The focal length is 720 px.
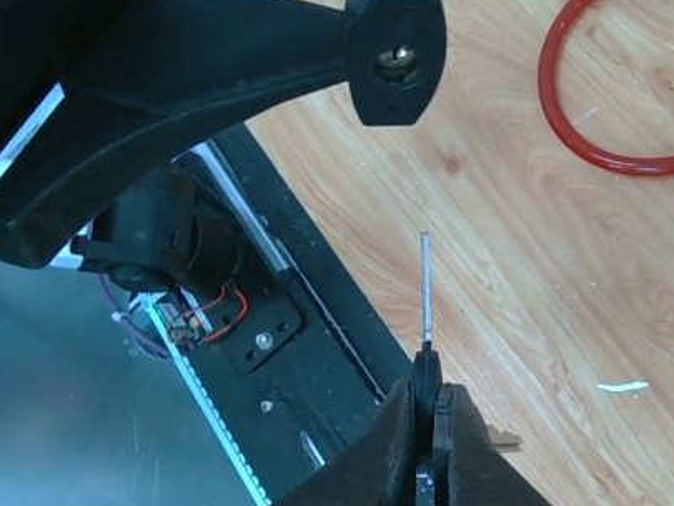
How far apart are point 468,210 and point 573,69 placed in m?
0.129

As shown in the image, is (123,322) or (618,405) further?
(123,322)

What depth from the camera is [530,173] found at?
20.27 inches

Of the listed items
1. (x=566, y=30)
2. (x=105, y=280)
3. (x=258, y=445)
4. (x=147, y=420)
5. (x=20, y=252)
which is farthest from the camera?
(x=105, y=280)

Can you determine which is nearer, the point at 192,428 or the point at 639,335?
the point at 639,335

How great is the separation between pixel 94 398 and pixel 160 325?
9.2 cm

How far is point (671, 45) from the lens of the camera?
1.589ft

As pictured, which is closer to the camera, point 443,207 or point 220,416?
point 443,207

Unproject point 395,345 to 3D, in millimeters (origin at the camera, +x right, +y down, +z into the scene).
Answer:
(46, 70, 542)

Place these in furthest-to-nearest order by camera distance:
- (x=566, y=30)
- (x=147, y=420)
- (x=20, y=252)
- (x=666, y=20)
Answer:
(x=147, y=420)
(x=566, y=30)
(x=666, y=20)
(x=20, y=252)

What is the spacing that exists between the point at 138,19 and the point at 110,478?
20.01 inches

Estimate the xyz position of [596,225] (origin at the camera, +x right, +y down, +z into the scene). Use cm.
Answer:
(18.3, -2.0, 48.3)

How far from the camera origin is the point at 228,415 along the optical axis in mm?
590

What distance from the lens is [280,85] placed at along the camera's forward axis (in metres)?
0.205

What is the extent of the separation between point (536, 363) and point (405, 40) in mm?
356

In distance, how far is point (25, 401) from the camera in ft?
2.290

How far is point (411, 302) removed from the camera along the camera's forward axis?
1.767 ft

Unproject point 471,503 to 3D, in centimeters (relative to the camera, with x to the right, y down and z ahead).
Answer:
(1.6, 2.9, 8.0)

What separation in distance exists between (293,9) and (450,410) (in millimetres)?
142

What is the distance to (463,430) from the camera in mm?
110

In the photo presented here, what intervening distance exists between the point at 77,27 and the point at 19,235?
0.057 metres

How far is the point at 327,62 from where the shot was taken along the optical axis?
209 mm

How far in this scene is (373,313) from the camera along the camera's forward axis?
557 mm
